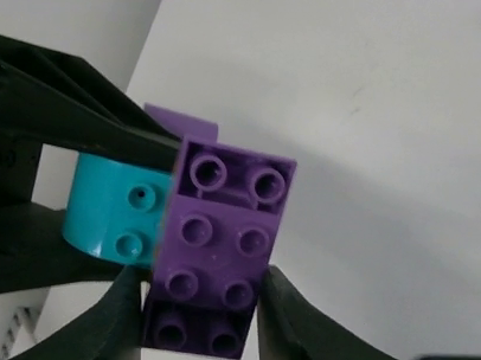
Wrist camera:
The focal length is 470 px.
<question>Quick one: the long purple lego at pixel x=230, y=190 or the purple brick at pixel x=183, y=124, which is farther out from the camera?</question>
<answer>the purple brick</answer>
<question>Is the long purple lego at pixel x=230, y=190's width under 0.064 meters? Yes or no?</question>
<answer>yes</answer>
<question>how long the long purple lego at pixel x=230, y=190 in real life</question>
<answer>around 6.2 centimeters</answer>
